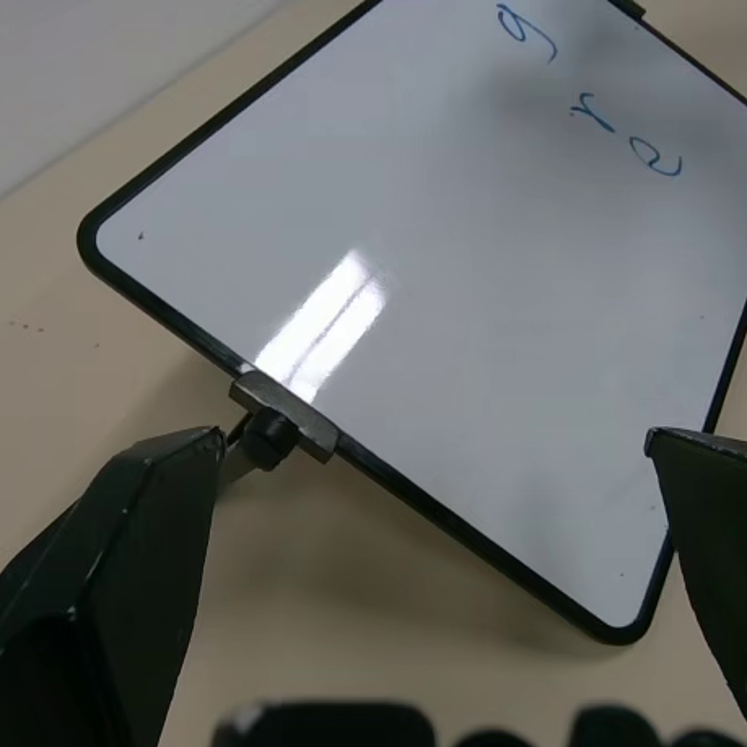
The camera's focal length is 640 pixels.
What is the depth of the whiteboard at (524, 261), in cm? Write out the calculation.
Actual span ≈ 19.5 cm
Endpoints: (270, 76), (720, 404)
Span in pixels = √((720 − 270)² + (404 − 76)²) = 557 px
Distance = focal length × actual span / span in pixels = 640 × 19.5 / 557 = 22.4 cm
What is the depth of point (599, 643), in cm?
18.7
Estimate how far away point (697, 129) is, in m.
0.293
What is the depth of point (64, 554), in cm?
6.3
